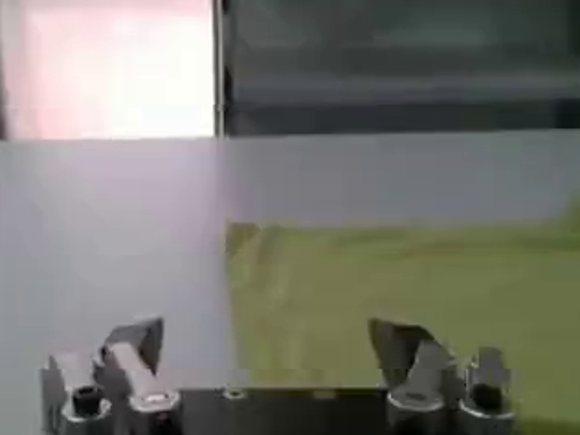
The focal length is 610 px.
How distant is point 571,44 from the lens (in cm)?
162.9

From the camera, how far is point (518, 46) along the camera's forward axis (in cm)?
162.4

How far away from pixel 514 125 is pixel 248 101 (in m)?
0.83

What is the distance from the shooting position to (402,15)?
156.5cm

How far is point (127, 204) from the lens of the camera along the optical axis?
0.51 m

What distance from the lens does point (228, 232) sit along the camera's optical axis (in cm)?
46.0

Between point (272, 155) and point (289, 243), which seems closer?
point (289, 243)

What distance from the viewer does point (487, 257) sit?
17.36 inches

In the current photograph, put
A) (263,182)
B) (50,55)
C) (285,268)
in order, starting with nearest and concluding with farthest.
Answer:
(285,268) < (263,182) < (50,55)

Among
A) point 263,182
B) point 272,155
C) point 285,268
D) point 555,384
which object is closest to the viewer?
point 555,384

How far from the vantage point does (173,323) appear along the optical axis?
353 mm

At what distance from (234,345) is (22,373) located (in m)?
0.11

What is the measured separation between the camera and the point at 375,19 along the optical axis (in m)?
1.56

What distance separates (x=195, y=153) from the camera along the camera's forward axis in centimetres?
63.6

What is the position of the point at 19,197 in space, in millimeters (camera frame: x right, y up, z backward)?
(-239, 18, -514)

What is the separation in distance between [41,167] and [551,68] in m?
1.20

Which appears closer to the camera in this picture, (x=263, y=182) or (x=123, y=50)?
(x=263, y=182)

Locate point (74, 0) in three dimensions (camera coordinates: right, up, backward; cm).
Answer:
(-61.9, 62.1, -165.5)

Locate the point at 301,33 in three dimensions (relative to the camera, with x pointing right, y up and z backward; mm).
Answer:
(28, 474, -1553)

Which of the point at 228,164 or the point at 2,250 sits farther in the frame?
the point at 228,164

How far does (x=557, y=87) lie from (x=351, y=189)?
929 millimetres

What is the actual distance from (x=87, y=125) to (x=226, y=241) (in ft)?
4.93

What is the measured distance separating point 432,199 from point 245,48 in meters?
1.10
